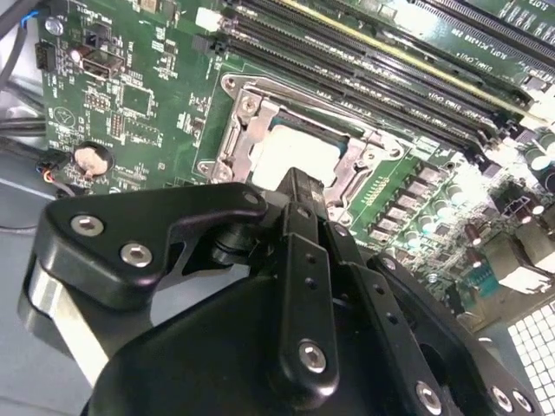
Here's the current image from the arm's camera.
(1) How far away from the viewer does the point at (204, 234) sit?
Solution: around 10.9 cm
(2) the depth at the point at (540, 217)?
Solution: around 20.0 cm
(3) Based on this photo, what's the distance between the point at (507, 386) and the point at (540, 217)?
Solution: around 15.8 cm
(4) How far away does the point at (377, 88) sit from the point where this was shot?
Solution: around 16.5 cm
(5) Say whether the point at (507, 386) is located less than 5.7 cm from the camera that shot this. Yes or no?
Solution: no
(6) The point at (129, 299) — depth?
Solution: around 7.1 cm
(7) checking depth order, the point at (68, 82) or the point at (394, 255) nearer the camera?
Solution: the point at (68, 82)
